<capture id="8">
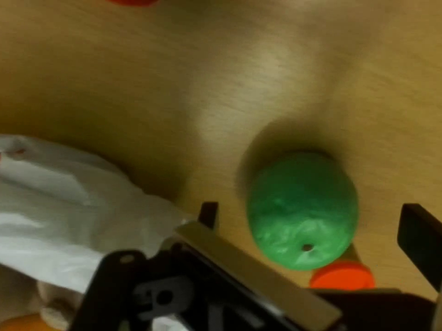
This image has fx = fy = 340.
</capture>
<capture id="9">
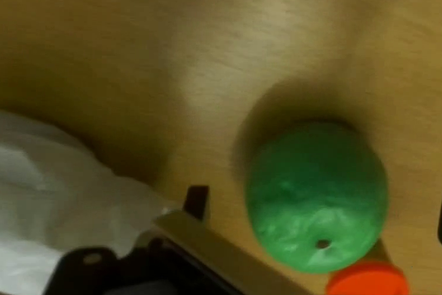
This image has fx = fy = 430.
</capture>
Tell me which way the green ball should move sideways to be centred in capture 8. Left
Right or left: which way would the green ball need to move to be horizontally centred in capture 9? Left
